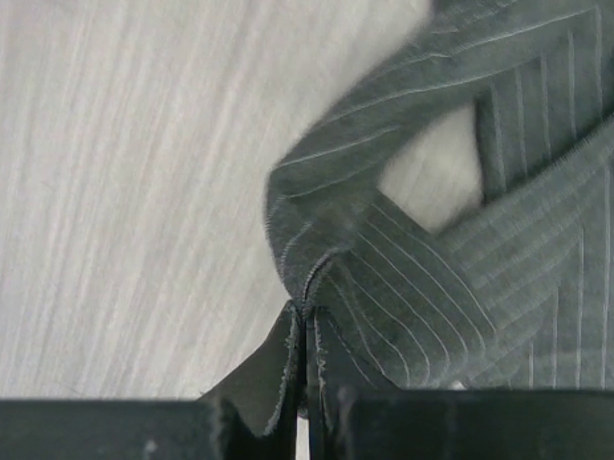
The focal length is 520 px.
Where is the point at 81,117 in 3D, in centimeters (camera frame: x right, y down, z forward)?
(-15.0, -7.5, 35.2)

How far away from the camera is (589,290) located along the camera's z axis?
25.6 centimetres

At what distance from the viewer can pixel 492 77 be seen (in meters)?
0.247

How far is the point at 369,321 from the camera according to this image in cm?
25.5

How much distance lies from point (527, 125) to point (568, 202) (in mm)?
42

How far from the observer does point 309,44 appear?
28.7 cm

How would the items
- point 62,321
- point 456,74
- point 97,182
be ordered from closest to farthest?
1. point 456,74
2. point 97,182
3. point 62,321

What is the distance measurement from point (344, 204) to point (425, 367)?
0.296 feet

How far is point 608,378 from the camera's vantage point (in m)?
0.259

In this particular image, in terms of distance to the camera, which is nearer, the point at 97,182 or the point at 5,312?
the point at 97,182

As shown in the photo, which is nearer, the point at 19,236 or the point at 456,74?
the point at 456,74

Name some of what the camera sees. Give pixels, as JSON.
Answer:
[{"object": "pinched cloth", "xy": [344, 261]}]

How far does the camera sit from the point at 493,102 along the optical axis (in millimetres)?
254

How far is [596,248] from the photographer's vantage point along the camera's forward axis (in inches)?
9.91

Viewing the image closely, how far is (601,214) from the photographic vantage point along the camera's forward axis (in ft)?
0.815

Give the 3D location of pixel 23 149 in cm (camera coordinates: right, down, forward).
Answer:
(-20.2, -5.8, 37.6)

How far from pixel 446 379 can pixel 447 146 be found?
120 mm

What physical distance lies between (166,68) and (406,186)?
0.534ft
